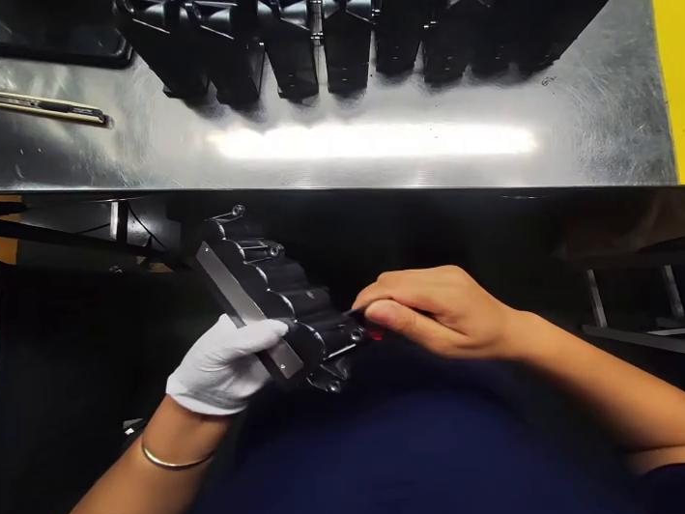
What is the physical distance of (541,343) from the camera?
191 millimetres

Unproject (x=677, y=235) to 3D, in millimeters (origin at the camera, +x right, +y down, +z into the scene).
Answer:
(698, -59, 607)

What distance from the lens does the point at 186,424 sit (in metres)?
0.232

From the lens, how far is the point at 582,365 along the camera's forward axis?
7.91 inches

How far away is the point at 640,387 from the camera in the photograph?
0.676 feet

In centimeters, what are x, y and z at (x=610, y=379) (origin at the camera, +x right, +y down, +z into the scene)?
(19.0, 11.5, 20.3)

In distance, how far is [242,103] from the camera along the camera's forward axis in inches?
11.86

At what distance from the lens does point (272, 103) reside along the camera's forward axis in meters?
0.302

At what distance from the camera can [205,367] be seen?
0.198 meters

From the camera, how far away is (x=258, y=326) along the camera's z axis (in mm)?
195

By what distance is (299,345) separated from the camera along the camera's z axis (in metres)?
0.182

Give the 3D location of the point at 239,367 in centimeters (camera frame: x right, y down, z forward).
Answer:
(-7.6, 10.8, 22.2)
